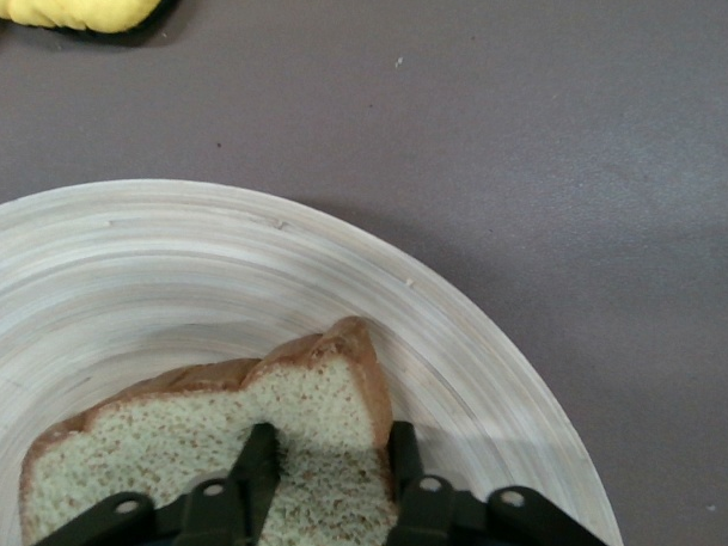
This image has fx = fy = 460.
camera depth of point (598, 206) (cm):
16.4
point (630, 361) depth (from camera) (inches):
6.5
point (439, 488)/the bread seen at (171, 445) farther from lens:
bread seen at (171, 445)
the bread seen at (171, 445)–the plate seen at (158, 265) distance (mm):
58
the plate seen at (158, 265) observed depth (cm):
15.0
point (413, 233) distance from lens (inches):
6.8
